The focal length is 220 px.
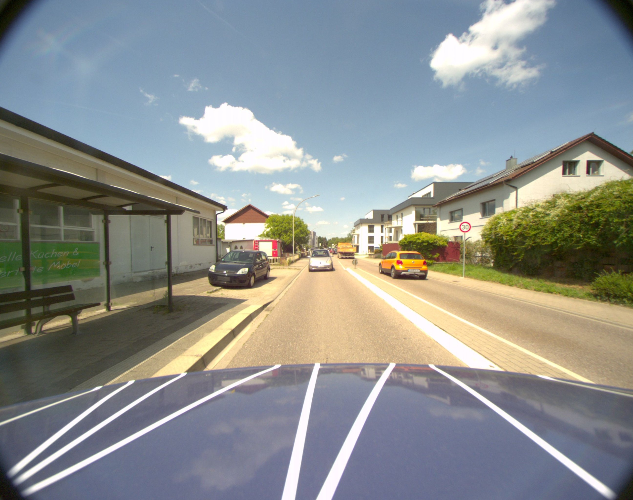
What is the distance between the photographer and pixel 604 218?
6.27 m

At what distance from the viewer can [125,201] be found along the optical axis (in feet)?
11.6

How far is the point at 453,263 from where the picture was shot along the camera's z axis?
642 inches

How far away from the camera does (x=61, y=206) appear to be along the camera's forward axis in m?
4.08

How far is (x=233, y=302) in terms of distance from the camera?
6.85 m

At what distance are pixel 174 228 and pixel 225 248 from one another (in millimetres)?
8247

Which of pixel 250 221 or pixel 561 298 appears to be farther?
pixel 250 221

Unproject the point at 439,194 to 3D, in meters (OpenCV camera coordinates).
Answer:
(22.70, -10.81, 41.53)

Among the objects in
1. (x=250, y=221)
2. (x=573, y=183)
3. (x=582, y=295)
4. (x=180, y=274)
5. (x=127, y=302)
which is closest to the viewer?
(x=127, y=302)

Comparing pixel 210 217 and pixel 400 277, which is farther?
pixel 210 217

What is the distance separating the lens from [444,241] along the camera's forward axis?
53.6 ft

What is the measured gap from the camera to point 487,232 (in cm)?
1164

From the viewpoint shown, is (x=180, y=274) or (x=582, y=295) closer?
(x=582, y=295)

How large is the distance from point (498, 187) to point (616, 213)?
16372 mm

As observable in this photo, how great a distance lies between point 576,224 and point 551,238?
2.77 feet

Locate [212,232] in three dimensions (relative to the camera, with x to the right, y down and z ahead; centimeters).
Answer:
(-804, -152, 1703)

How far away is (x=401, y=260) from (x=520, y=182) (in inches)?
618

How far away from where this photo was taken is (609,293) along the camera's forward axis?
19.8ft

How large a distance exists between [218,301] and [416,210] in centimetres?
4803

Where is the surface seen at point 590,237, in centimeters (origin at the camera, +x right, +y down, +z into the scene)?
(820, -44, 669)

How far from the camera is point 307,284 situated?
1078 cm

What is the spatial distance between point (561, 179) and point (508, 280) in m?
16.0

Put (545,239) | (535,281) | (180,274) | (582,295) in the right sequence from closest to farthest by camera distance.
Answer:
1. (582,295)
2. (545,239)
3. (535,281)
4. (180,274)
